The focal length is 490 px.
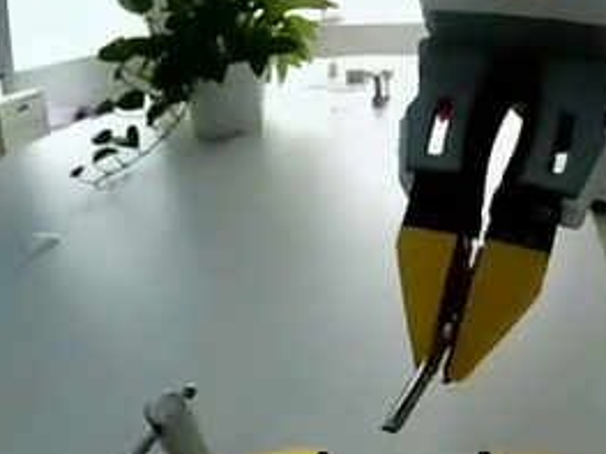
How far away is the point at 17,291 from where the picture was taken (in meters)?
0.424

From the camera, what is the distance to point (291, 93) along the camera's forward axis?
121.3 cm

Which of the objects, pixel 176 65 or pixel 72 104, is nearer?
pixel 176 65

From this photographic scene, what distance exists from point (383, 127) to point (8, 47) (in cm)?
403.8

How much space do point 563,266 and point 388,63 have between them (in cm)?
148.1

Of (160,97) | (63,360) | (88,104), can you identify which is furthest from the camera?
(88,104)

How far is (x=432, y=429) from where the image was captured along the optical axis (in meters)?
0.238

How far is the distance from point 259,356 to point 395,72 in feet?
4.274

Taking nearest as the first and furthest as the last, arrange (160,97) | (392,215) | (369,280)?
(369,280) → (392,215) → (160,97)

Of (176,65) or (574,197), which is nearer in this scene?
(574,197)

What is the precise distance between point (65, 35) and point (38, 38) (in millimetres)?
378

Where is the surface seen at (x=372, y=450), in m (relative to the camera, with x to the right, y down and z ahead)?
(0.032, 0.115, 0.232)

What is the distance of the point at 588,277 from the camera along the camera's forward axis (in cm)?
34.2

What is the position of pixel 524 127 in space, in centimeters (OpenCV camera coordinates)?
(7.8, -3.7, 16.0)

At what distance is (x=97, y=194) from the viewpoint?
651 millimetres

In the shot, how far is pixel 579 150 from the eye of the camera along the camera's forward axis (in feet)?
0.476

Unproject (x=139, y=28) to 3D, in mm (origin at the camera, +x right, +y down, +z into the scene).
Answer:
(-1120, -1283, 2910)

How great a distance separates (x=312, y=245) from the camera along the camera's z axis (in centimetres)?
44.6

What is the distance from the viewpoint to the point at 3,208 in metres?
0.662

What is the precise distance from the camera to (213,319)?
356 millimetres

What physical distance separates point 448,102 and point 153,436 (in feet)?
0.579

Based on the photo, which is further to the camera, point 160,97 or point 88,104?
point 88,104

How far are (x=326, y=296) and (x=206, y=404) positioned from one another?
0.132 metres
